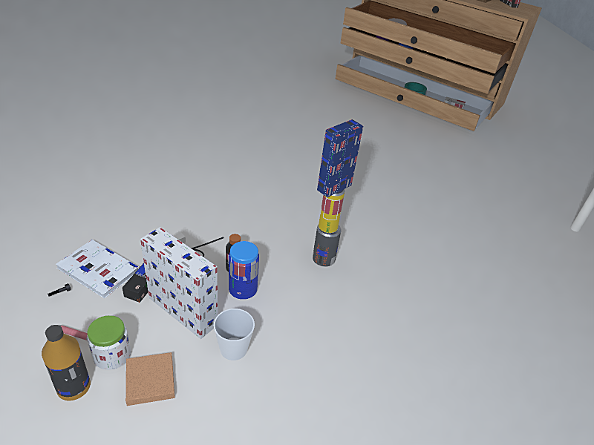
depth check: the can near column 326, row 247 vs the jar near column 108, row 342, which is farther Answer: the can
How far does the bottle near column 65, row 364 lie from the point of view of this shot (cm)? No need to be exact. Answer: 98 centimeters
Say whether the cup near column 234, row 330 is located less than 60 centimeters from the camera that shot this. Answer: no
